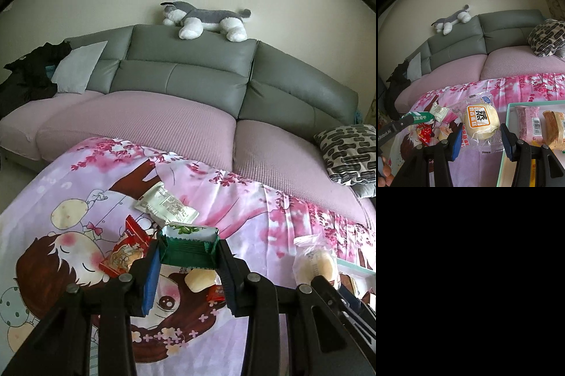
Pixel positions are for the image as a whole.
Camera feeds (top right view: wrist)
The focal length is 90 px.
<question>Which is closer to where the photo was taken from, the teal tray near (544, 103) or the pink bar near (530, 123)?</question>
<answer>pink bar</answer>
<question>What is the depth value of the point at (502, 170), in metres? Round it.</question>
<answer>0.11</answer>
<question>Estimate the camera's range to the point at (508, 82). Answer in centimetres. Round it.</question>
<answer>31</answer>
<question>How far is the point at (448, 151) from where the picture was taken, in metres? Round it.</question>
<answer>0.06</answer>
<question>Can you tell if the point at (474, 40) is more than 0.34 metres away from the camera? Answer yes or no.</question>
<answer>yes</answer>
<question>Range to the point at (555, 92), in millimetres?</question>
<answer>187</answer>
